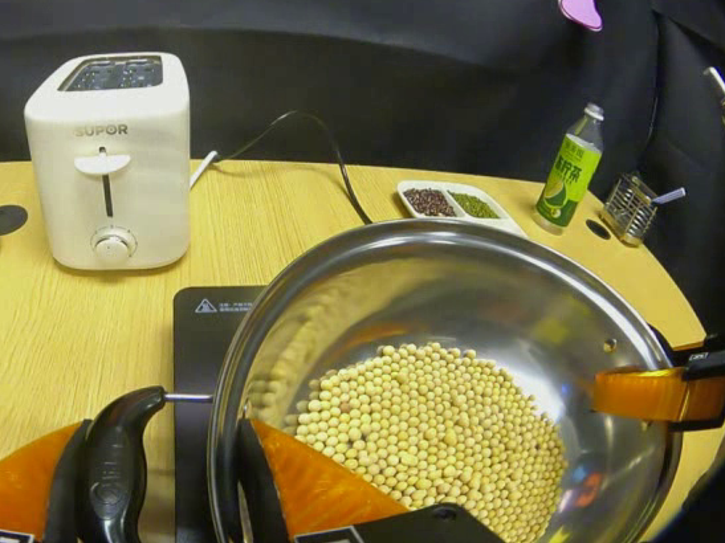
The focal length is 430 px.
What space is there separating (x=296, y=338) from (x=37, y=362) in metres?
0.18

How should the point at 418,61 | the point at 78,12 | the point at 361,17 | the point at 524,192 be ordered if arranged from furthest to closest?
the point at 524,192
the point at 418,61
the point at 361,17
the point at 78,12

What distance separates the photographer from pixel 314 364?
20.7 cm

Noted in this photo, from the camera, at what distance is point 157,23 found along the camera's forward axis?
0.38 m

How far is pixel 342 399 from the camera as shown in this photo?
209 millimetres

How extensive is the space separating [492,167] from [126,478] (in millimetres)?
808

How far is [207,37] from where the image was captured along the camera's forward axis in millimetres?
422

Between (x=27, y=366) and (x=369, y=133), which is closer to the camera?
(x=27, y=366)

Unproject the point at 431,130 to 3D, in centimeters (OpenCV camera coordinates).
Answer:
(13.0, -25.1, 66.4)

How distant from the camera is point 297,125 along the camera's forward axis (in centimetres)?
55.4

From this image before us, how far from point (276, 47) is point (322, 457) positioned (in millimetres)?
529

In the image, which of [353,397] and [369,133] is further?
[369,133]

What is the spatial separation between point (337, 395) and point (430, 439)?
0.192ft

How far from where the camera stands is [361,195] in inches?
20.26

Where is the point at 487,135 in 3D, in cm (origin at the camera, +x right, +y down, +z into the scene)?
(24.8, -26.2, 72.2)

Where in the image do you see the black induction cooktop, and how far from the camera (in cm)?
(210, 326), 23.3 cm

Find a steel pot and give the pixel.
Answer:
(605,326)

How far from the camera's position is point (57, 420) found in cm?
18.6

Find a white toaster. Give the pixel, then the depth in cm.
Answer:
(111, 160), 22.5 cm

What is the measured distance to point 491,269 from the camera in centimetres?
24.8
